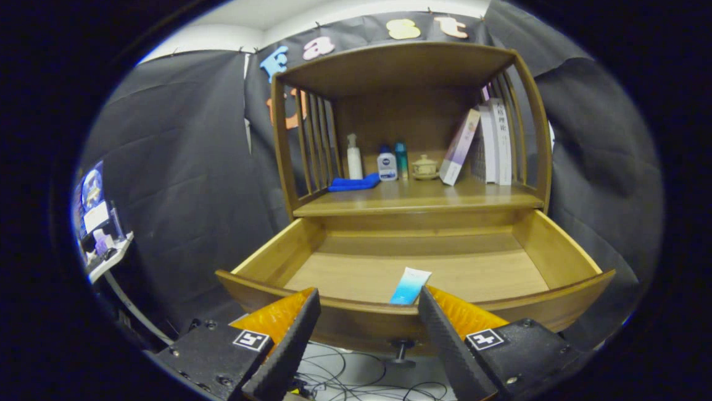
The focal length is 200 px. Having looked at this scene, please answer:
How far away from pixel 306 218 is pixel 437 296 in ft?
1.20

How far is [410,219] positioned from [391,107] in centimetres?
44.2

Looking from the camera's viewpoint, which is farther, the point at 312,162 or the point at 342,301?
the point at 312,162

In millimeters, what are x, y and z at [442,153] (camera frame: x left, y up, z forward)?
(-282, 183, 600)

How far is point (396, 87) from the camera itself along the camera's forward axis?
53.7 cm

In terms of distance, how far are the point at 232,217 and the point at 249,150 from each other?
0.49 metres

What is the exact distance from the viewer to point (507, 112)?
333 mm

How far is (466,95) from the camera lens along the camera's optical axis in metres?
0.50

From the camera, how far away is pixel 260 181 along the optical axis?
116.1 cm

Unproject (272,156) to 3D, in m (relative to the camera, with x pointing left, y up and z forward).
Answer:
(0.503, 0.309, 1.089)

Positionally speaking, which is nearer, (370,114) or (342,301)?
(342,301)

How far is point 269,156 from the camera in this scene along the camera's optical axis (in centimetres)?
109.1

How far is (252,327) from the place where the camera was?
7.4 centimetres

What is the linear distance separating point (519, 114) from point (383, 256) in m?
0.49

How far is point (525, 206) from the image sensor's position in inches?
10.48

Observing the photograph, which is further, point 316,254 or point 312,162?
point 312,162

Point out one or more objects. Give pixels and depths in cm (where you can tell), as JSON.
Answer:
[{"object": "folded blue cloth", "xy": [354, 183], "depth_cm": 57.4}, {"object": "wooden drawer", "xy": [545, 249]}, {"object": "side table", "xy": [119, 255]}, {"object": "blue-and-white tube", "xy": [410, 285]}, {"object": "white pump bottle", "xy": [354, 158], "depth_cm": 64.7}, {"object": "small lidded pot", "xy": [424, 167], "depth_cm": 56.0}]

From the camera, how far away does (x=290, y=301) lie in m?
0.11
